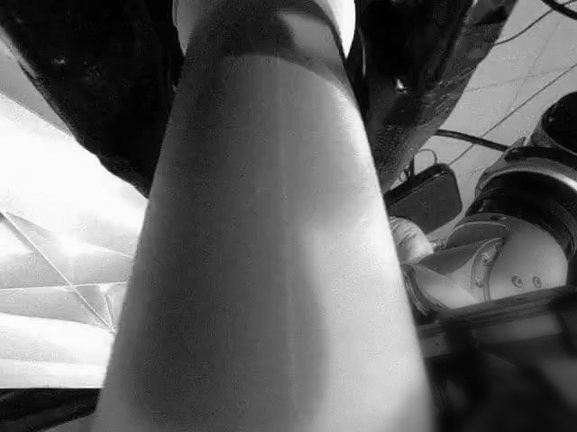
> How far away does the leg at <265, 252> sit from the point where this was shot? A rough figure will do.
2 inches
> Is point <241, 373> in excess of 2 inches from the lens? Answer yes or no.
No
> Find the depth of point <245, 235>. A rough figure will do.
2 inches
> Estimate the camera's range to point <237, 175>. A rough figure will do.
2 inches
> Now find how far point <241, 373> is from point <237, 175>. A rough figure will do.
1 inch
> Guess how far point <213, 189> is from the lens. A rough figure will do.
2 inches
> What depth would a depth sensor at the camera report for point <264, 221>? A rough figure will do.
2 inches
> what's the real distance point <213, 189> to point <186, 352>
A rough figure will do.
1 inch
